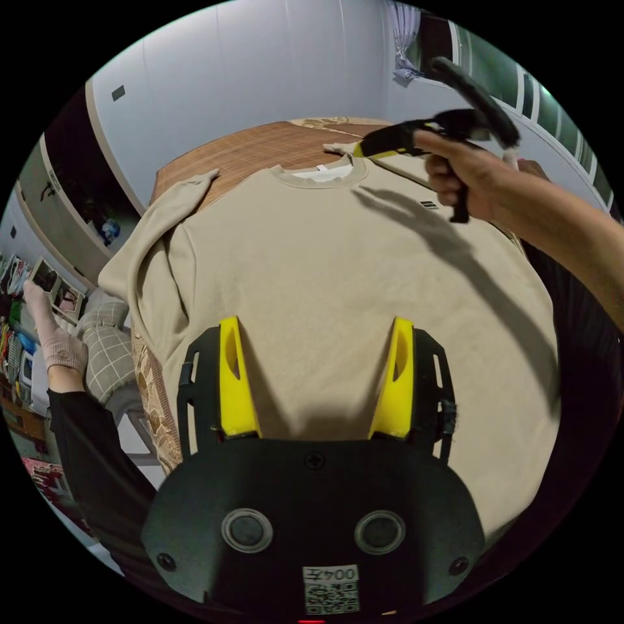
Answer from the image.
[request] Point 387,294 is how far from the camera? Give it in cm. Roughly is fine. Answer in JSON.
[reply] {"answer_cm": 19}
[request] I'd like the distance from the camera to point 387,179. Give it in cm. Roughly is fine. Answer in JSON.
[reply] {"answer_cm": 31}
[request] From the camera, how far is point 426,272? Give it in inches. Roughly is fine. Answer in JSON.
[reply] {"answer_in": 8}
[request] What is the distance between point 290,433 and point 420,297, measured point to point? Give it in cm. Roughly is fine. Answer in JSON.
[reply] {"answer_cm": 19}
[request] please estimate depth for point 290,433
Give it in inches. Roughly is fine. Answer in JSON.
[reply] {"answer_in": 5}
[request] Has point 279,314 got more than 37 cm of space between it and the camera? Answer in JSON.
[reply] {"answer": false}
